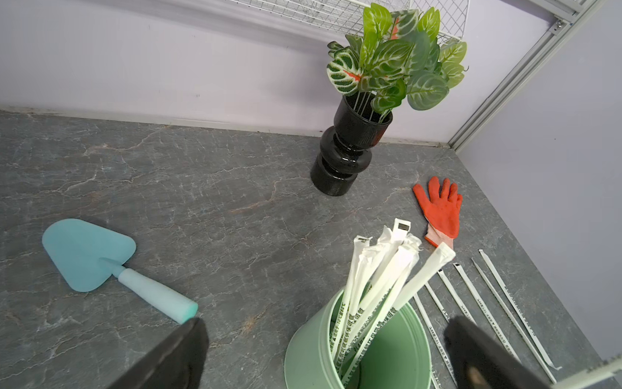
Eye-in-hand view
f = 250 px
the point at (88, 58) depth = 0.409 metres
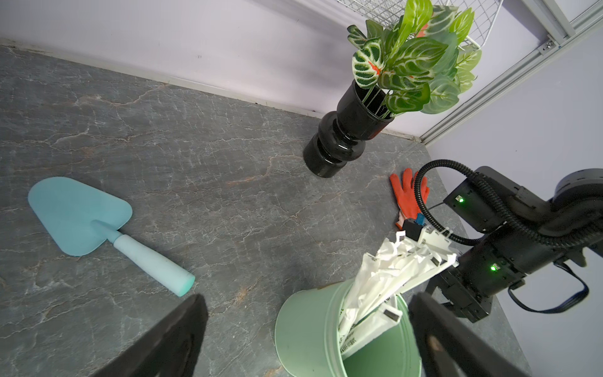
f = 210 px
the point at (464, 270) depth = 0.285 metres
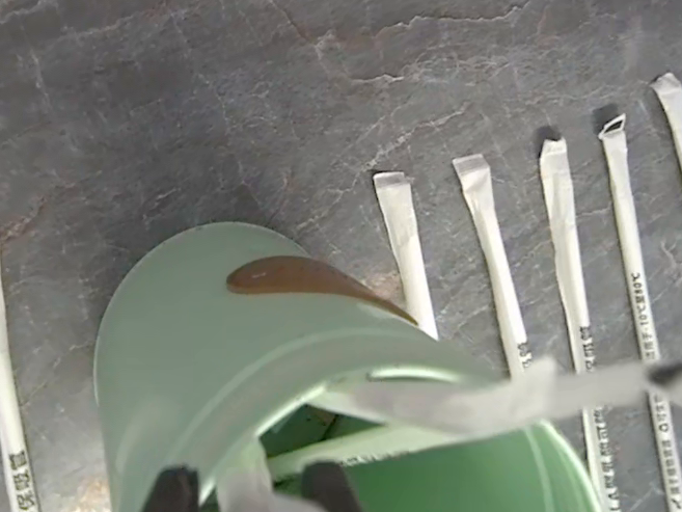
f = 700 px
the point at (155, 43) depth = 0.263 metres
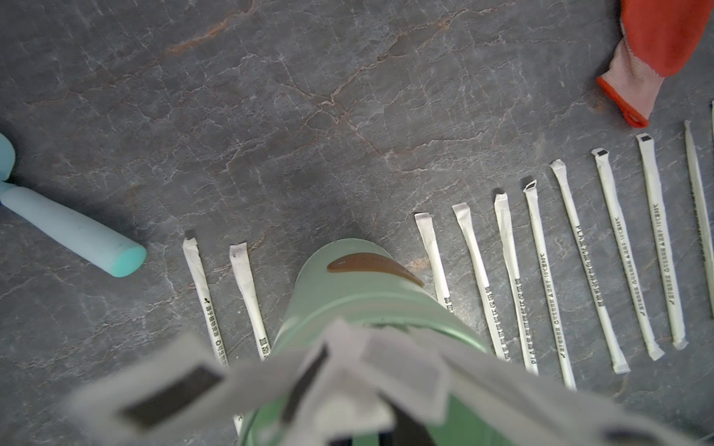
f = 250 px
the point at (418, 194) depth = 0.241 metres
